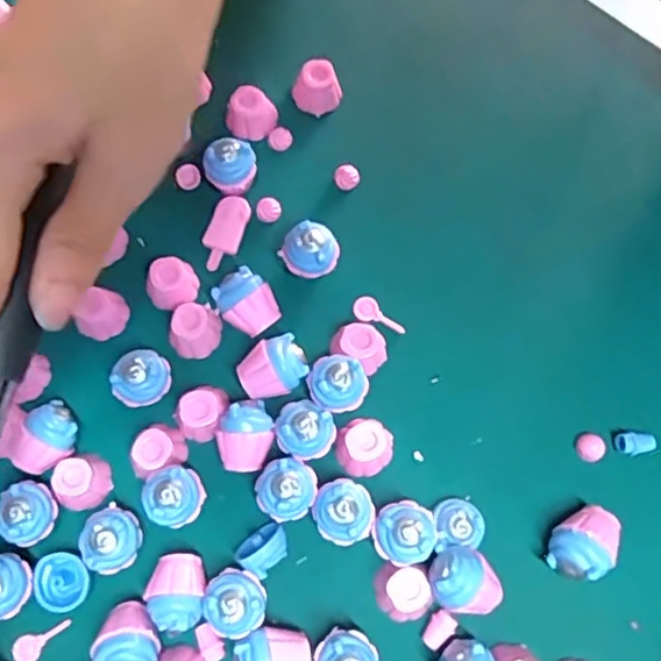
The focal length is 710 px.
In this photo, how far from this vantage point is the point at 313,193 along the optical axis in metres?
0.29

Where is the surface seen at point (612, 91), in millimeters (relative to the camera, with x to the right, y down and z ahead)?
(121, -103, 314)

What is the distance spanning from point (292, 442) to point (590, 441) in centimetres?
10.7

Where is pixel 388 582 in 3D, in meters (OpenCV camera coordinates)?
(0.019, 0.083, 0.237)

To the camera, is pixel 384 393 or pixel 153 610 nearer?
pixel 153 610

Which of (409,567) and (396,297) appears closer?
(409,567)

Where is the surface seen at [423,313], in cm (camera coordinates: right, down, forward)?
(3.5, -0.7, 27.8)

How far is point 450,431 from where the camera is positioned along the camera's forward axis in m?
0.26

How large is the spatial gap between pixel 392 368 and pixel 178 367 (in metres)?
0.08

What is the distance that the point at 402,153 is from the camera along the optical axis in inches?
11.85

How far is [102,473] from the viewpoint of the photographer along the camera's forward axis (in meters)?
0.26

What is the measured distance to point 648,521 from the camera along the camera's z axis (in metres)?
0.26

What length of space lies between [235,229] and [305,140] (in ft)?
0.17

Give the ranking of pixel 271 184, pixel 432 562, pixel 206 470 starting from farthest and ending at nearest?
pixel 271 184, pixel 206 470, pixel 432 562

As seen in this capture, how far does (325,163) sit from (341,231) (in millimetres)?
32

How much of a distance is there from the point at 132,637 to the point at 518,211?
0.21 m

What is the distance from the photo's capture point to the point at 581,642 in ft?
0.80

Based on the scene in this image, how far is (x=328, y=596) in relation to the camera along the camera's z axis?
249 mm

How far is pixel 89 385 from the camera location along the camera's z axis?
0.27m

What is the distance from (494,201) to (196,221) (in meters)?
0.12

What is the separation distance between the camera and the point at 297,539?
25.2 cm

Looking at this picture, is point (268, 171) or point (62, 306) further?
point (268, 171)

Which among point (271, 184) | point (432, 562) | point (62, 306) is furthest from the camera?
point (271, 184)
